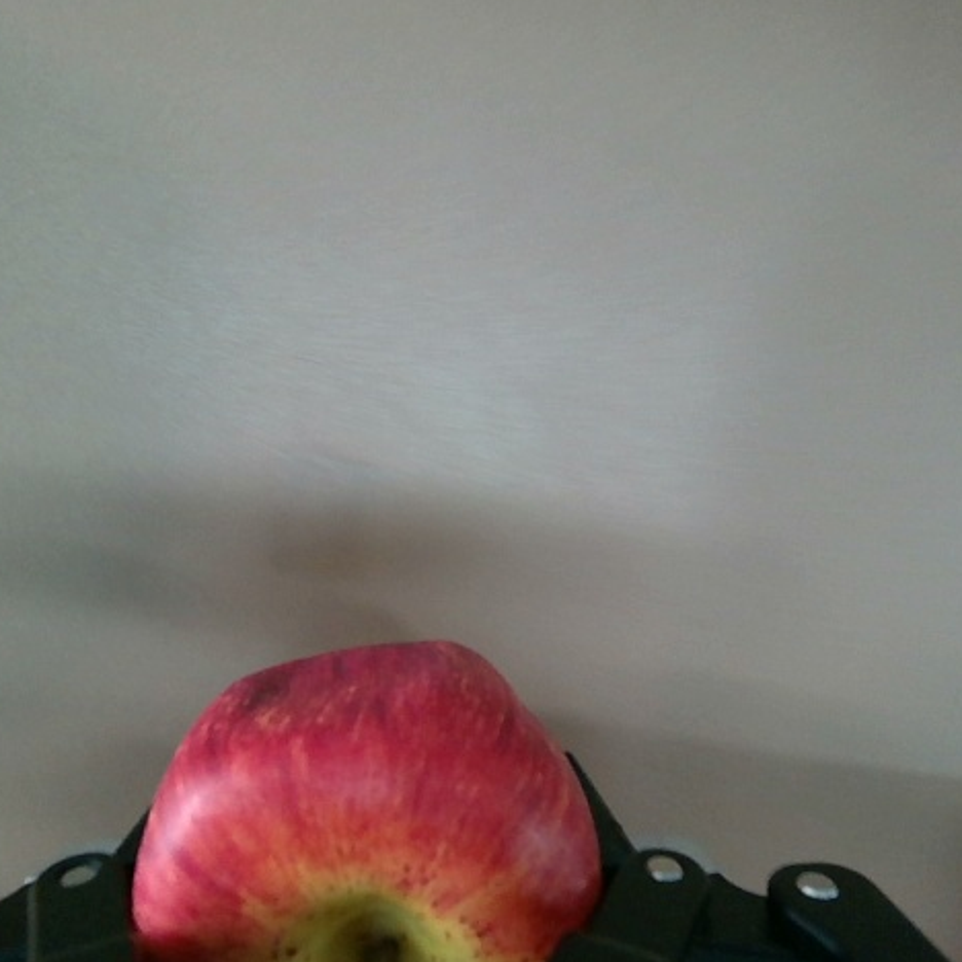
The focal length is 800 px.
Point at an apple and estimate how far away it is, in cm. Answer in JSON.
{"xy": [368, 806], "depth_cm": 9.7}
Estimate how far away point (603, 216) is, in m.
0.199
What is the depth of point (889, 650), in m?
0.206
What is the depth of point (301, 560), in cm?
19.5
